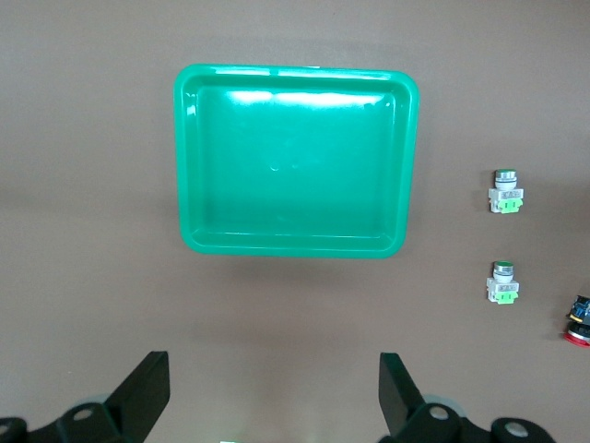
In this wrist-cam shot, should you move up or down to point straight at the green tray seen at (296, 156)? Up.
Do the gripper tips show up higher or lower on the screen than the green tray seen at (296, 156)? Lower.
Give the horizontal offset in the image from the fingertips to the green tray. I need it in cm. 0.7 cm to the right.
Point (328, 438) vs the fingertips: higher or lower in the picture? Lower.
